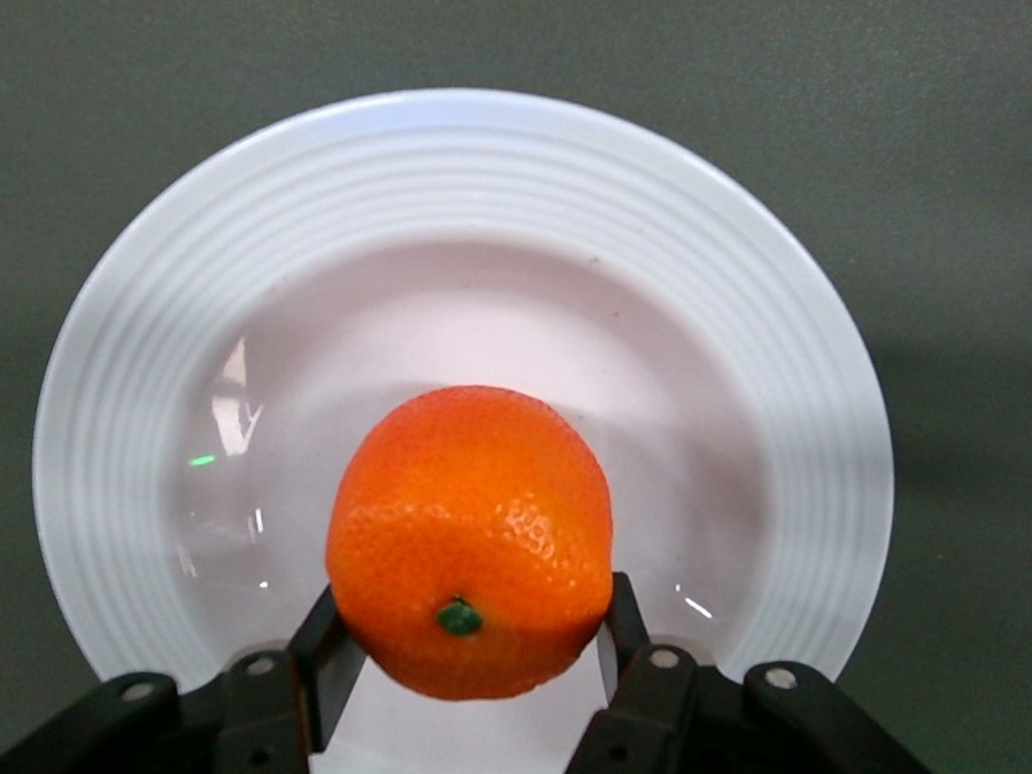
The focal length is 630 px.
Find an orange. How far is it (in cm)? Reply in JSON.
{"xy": [471, 540], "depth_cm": 12.0}
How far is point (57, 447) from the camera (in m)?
0.156
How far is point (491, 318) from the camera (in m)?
0.167
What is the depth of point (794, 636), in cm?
17.2
